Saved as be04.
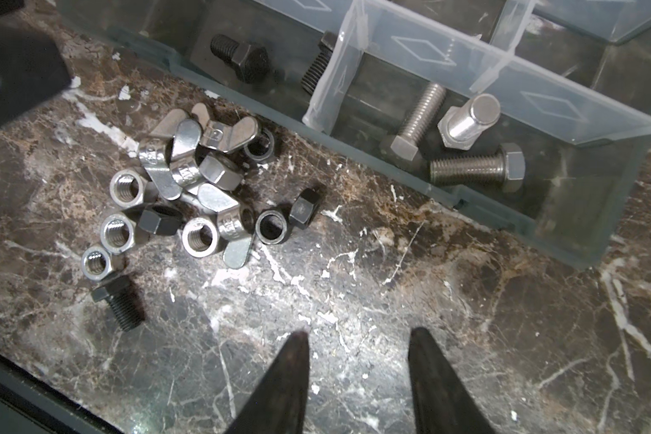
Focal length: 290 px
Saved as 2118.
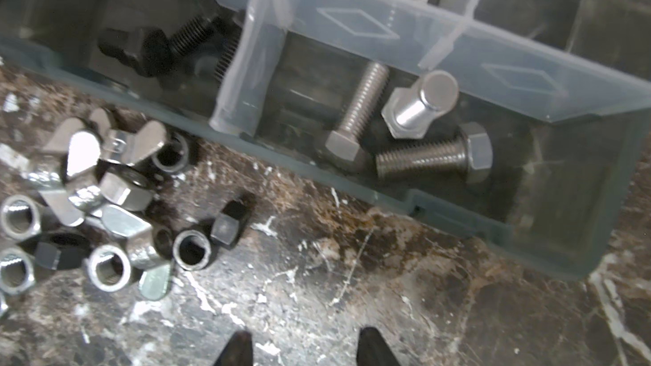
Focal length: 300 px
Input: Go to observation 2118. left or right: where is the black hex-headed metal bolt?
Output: left
